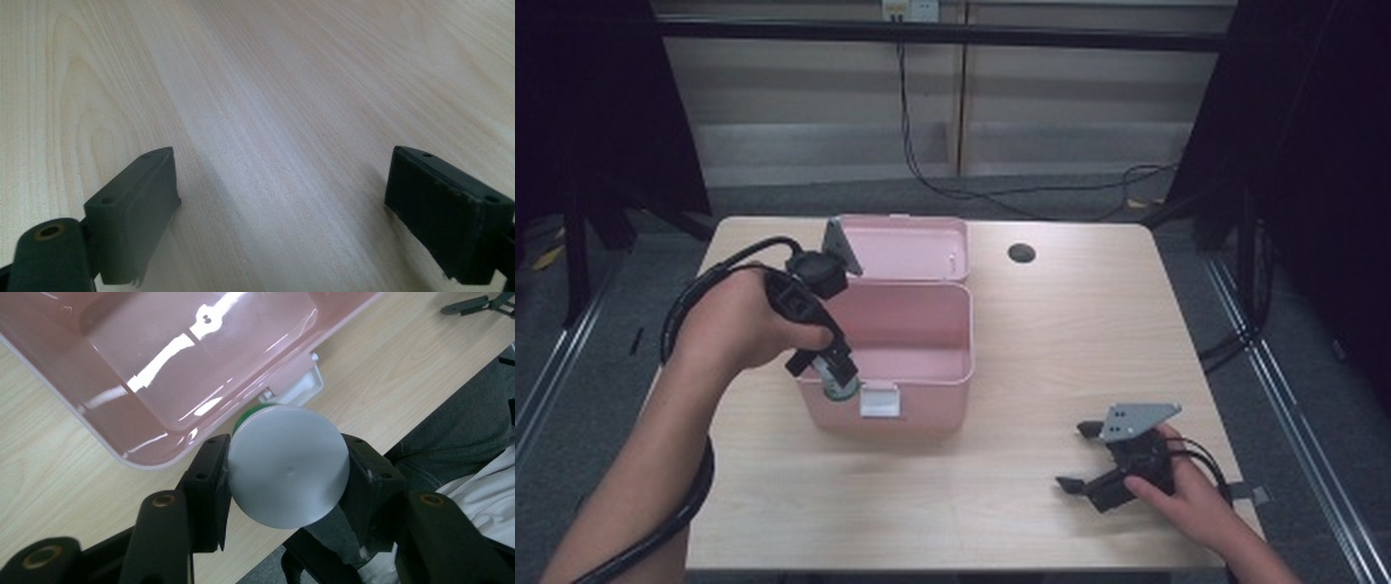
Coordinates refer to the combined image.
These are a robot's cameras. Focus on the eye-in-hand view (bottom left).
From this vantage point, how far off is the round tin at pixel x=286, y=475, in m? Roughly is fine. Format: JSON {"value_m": 0.08}
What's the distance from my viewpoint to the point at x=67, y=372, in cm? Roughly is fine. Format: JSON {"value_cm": 16}
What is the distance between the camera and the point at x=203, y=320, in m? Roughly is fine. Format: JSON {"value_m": 0.26}
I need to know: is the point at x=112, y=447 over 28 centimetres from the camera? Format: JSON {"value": false}
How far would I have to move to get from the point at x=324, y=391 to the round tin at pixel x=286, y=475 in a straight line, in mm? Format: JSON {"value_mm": 233}
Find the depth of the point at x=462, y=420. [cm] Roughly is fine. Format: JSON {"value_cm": 41}
